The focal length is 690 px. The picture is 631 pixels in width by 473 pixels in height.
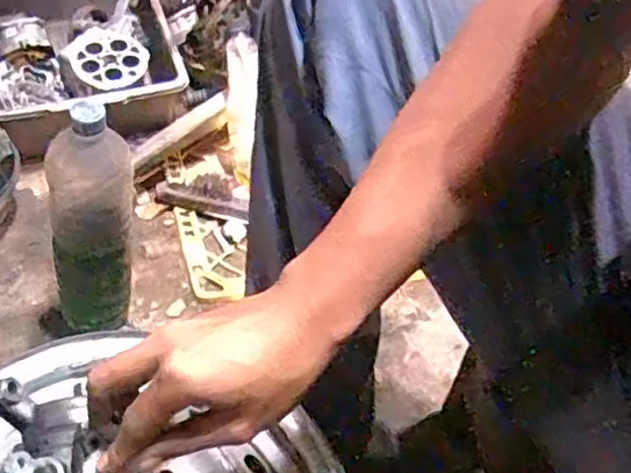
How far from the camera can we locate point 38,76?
1.025 meters

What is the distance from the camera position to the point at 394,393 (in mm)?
810

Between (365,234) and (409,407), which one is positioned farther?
(409,407)

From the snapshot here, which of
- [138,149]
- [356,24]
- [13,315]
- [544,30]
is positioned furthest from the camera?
[138,149]

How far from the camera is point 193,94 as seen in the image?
109.9 centimetres

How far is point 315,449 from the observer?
1.837 ft

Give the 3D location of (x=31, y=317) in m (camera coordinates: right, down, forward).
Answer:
(-0.351, 0.102, 0.811)

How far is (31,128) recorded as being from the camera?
2.964 ft

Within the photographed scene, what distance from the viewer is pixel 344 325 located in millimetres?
388

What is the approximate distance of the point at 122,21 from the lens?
1.051 m

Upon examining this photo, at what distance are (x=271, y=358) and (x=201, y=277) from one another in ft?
1.643

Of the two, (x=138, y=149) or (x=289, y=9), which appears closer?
(x=289, y=9)

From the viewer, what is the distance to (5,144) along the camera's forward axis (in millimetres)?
877

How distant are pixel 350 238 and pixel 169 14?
0.890 metres

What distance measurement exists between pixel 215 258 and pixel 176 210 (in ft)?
0.359

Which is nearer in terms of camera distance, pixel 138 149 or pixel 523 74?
pixel 523 74

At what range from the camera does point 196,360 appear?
1.181 ft

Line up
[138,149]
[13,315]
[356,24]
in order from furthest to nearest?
1. [138,149]
2. [13,315]
3. [356,24]

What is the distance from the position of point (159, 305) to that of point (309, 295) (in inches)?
18.75

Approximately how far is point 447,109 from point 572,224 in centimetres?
11.1

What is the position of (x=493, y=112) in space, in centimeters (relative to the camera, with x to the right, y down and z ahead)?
(9.0, -6.5, 38.6)

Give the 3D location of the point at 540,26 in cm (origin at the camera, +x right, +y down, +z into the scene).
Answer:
(11.0, -10.6, 37.6)

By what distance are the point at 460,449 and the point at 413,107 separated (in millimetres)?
402
